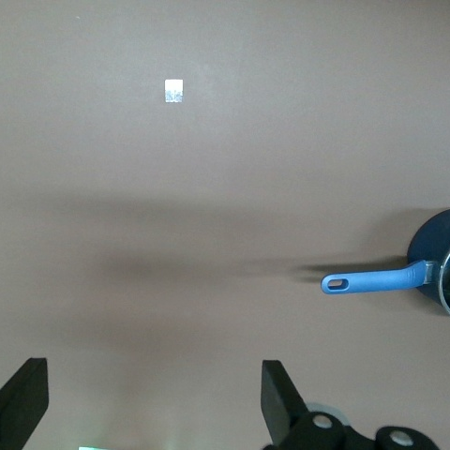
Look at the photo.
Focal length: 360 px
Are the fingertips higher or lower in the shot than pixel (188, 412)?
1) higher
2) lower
1
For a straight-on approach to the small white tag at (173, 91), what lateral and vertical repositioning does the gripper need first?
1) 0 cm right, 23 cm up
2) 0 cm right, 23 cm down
1
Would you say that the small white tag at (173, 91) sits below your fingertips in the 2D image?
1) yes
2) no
2
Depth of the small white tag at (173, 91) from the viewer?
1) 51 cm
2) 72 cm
1
